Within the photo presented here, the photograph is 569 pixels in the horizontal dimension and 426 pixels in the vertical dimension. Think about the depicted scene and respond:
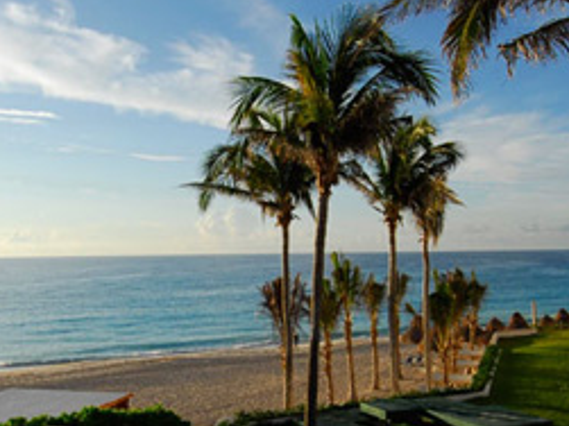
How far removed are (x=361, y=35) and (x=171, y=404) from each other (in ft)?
73.5

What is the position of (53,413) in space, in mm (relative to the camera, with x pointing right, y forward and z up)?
(-4967, 13785, -4311)

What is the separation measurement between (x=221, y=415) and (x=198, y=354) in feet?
79.1

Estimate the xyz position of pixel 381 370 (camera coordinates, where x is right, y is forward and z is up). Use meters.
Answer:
(5.82, 39.84, -9.59)

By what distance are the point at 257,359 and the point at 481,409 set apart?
103 feet

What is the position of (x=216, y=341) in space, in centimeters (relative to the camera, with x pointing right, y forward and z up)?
(-650, 6177, -1218)

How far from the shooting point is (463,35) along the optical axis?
903cm

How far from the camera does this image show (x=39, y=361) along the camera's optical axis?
50.2 m

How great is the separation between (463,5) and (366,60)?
14.7ft

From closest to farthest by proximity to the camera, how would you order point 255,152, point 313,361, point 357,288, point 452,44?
point 452,44 < point 313,361 < point 255,152 < point 357,288

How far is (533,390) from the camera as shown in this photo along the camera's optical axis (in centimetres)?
2041

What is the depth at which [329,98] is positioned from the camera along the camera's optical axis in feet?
43.4

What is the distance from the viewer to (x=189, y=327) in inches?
2798

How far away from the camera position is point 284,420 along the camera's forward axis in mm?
17661

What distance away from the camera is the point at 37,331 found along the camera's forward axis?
66040 mm

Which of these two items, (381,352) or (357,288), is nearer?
(357,288)

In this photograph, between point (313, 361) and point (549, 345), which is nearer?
point (313, 361)

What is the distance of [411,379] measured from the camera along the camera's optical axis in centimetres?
3504

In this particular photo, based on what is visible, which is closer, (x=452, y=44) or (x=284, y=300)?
(x=452, y=44)

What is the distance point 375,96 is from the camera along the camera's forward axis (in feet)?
44.1

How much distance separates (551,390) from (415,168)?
28.4 ft

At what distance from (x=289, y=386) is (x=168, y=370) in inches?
883

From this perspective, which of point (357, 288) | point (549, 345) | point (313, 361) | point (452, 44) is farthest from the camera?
point (549, 345)
